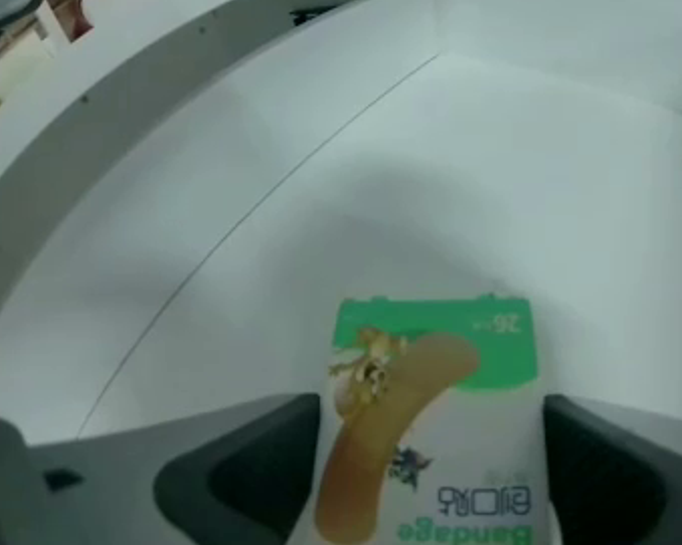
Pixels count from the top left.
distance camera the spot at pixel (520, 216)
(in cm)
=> It's about 13.4 cm away.
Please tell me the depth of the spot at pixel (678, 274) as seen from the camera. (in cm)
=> 8.8 cm from the camera.
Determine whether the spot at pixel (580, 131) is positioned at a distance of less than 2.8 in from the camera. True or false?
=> false
